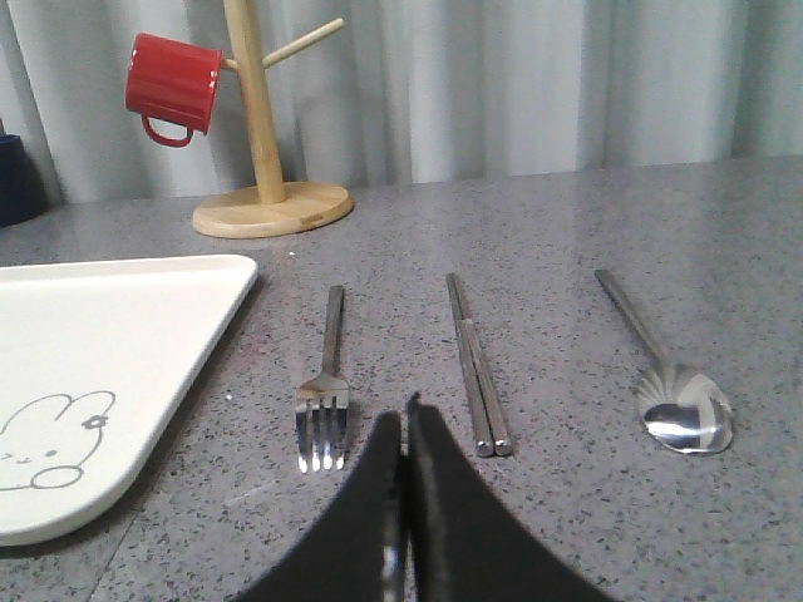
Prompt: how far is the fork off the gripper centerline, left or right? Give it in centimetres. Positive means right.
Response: -3.8

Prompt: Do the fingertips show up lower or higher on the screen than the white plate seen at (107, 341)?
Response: lower

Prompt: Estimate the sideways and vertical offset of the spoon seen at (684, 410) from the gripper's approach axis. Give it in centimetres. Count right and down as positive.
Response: [11.6, 6.9]

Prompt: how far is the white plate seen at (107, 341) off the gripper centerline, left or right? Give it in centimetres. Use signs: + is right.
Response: -17.7

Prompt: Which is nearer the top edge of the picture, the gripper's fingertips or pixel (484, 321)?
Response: pixel (484, 321)

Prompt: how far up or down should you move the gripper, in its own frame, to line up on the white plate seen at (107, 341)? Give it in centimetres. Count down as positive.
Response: 9.0

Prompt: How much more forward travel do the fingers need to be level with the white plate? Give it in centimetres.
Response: 23.6

